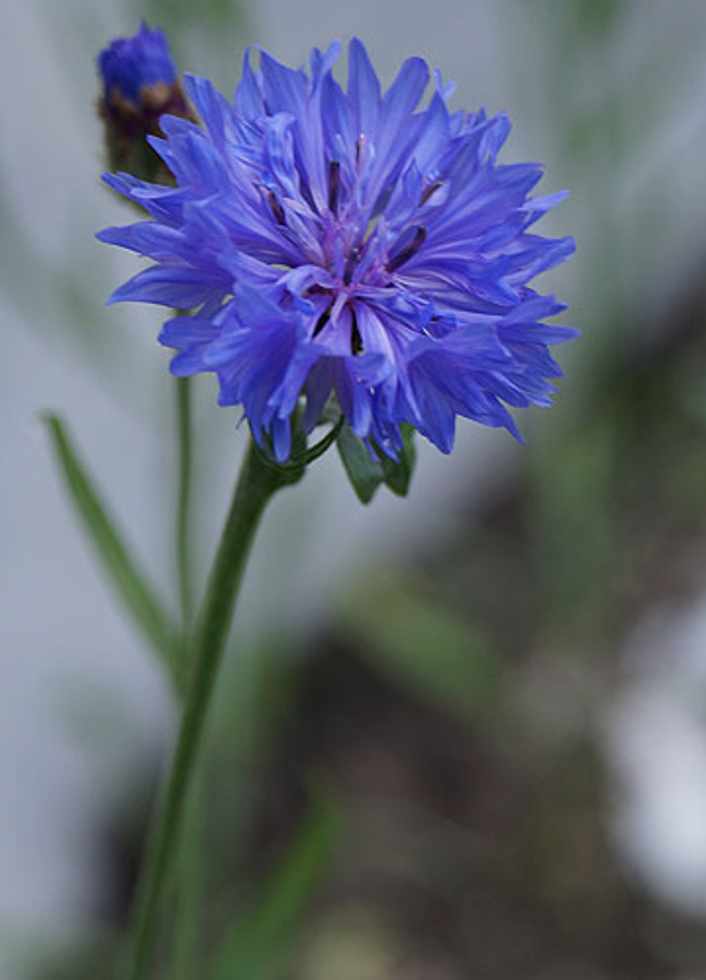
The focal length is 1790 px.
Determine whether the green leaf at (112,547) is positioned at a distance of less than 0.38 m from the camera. yes
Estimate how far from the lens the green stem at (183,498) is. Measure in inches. around 6.4 in
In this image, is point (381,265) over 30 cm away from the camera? no
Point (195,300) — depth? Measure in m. around 0.133 m
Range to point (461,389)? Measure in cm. around 13.2 cm
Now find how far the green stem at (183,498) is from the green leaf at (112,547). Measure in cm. around 1.1 cm
